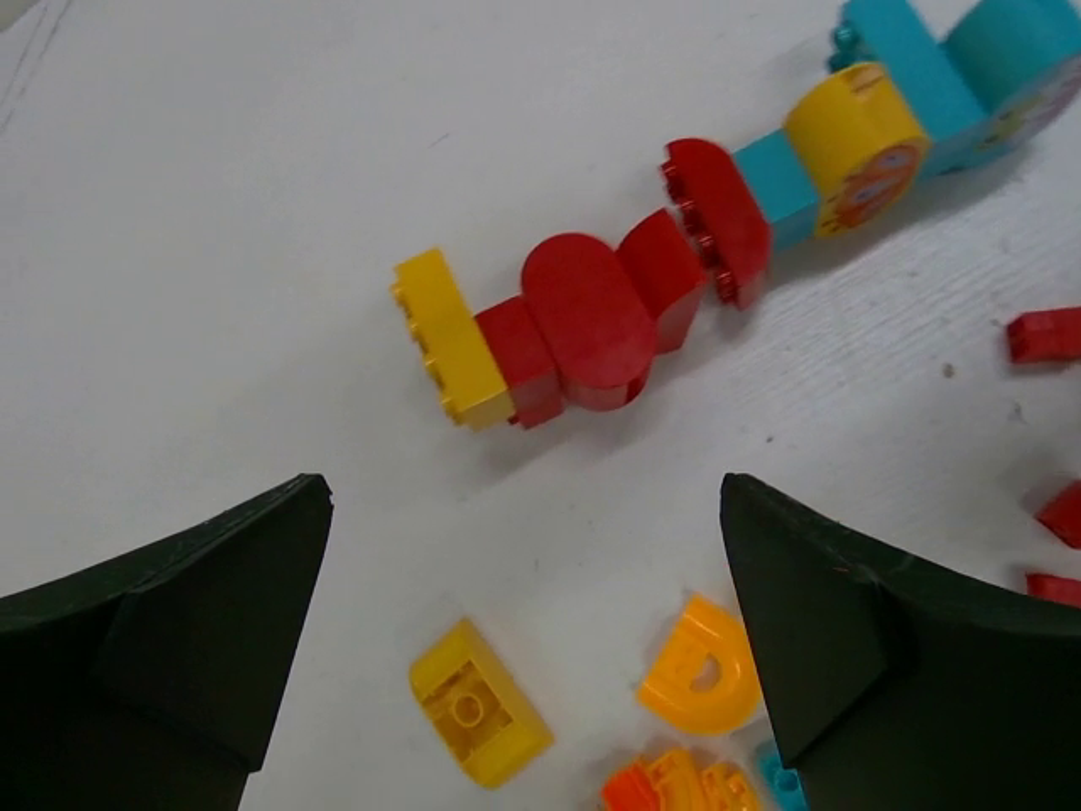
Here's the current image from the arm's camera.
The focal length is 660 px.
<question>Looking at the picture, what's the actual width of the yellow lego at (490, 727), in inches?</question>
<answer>1.4 in.</answer>
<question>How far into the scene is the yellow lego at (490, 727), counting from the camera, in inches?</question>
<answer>10.4 in.</answer>
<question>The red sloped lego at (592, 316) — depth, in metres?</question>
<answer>0.235 m.</answer>
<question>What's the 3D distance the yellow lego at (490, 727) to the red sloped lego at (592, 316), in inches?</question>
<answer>6.6 in.</answer>
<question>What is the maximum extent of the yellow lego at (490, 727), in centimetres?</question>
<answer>5.9 cm.</answer>
